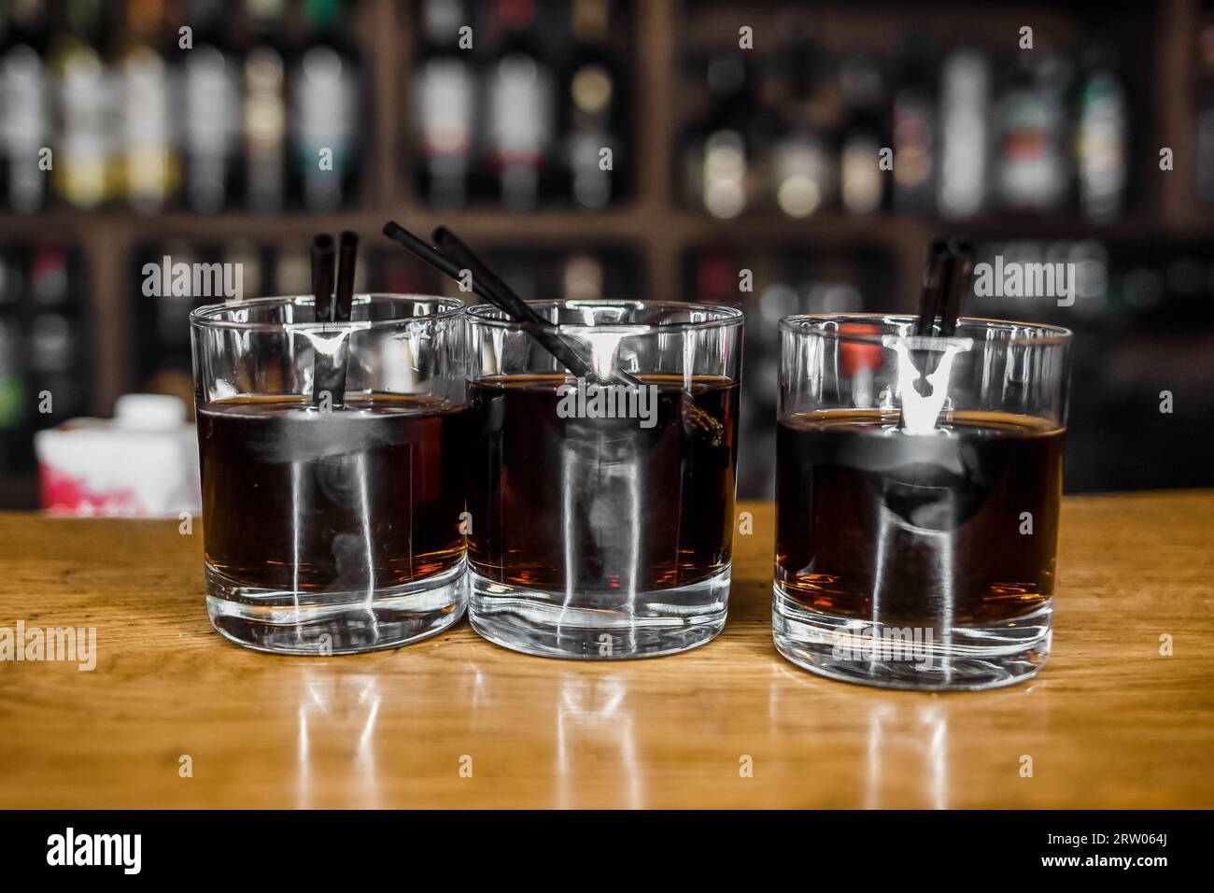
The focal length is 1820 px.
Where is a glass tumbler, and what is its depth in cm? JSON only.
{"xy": [918, 500], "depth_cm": 48.1}
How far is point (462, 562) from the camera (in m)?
0.55
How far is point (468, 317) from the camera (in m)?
0.52
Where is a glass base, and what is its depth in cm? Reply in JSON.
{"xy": [913, 650], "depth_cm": 48.4}
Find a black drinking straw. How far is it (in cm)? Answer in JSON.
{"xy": [534, 319], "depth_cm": 49.8}
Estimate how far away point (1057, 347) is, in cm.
49.2
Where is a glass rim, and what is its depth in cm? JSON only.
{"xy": [906, 318], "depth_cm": 51.2}
